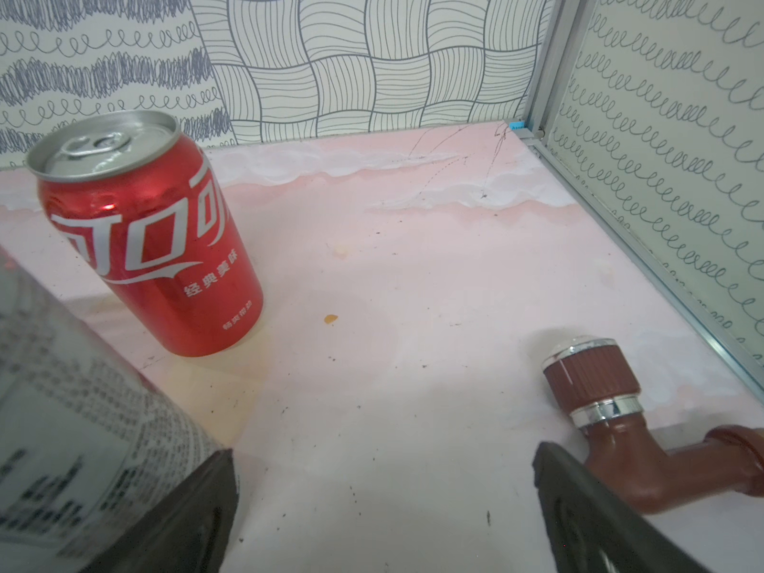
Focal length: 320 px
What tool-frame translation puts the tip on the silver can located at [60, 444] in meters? Left by 0.066 m; up by 0.031 m; back by 0.019 m.
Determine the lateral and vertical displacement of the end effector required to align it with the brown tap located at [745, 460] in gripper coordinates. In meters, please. Right by 0.155 m; down by 0.038 m.
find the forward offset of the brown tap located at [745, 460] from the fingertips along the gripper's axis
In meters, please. ~0.030 m.
